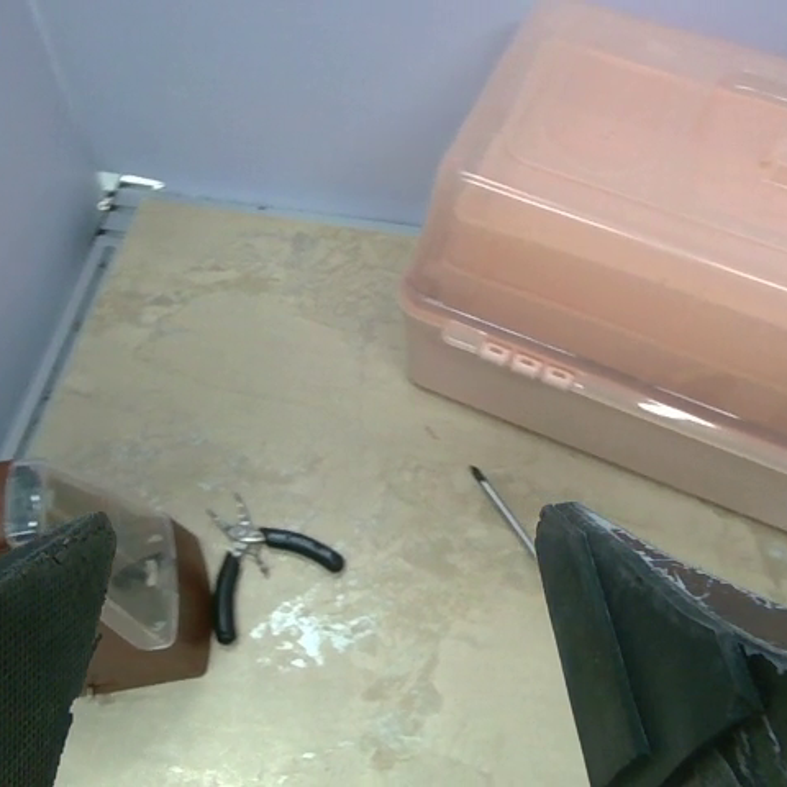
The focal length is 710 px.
(1) Which side of the brown wooden metronome seen at x=17, y=499, right or left in the image, would need padding to protect it from a sideways knock against the pliers seen at x=248, y=536?
Solution: right
(2) A helper must lay a rope straight from the camera to one object. Which requires the longest rope, the pliers seen at x=248, y=536 or the brown wooden metronome seen at x=17, y=499?
Solution: the pliers
(3) From which side should air be blown at the pliers seen at x=248, y=536 to move it away from the photo's middle, right or left?
Solution: right
(4) Which way does the brown wooden metronome seen at x=17, y=499 travel if it's shoved outward, away from the photo's middle, left or right?
Solution: left
